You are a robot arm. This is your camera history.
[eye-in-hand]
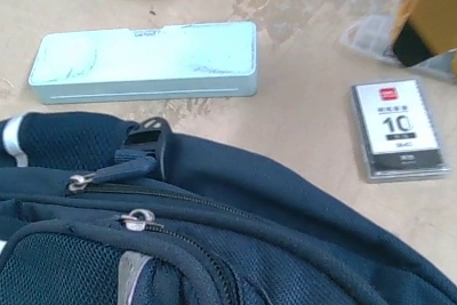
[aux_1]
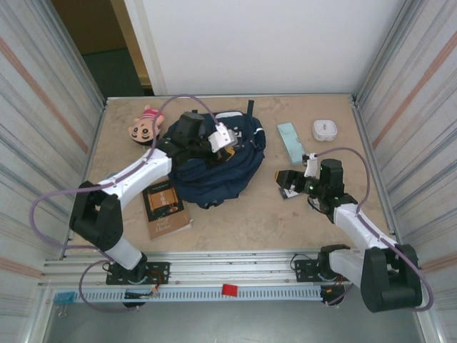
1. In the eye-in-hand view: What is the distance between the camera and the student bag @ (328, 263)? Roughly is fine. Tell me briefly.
The student bag @ (328, 263) sits 0.12 m from the camera.
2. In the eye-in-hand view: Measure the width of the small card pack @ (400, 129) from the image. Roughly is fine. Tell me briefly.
For the small card pack @ (400, 129), the width is 0.05 m.
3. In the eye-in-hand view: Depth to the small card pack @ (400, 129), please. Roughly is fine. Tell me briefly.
The estimated depth of the small card pack @ (400, 129) from the camera is 0.33 m.
